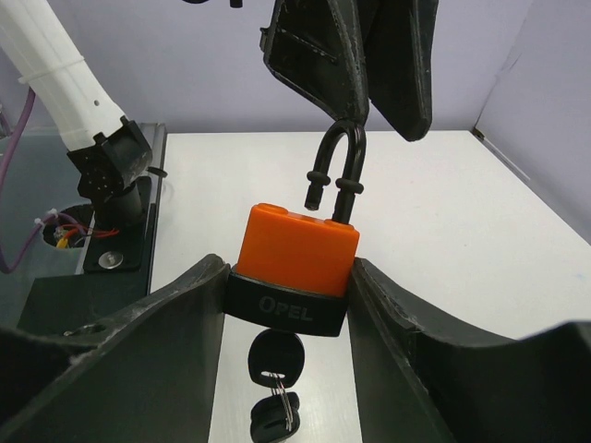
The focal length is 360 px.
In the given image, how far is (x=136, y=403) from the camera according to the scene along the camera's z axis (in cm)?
6.4

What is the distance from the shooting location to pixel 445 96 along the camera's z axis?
2.747 ft

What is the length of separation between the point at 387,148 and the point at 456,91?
237 mm

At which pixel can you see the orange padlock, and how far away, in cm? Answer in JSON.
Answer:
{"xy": [297, 242], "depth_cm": 13.1}

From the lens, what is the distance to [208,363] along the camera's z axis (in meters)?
0.115

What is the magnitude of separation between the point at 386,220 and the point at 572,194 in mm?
373

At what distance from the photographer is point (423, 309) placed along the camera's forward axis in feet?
0.289

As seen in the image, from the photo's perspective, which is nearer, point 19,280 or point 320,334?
point 320,334

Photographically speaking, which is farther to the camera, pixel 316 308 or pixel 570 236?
pixel 570 236

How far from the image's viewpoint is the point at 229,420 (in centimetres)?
35.7

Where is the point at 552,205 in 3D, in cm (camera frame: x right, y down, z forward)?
(49.7, -2.5, 68.6)

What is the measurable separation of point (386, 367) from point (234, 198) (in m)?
0.535

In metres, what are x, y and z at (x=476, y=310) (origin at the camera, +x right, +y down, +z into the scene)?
(0.245, 0.123, 0.479)

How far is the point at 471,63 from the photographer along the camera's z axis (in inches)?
31.10

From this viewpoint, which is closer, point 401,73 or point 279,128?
point 401,73

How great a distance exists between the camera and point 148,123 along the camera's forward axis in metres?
0.757

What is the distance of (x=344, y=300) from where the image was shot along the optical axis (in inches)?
5.21

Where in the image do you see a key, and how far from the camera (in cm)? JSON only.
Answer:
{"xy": [274, 353], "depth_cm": 13.8}

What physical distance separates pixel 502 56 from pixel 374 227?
1.774 feet
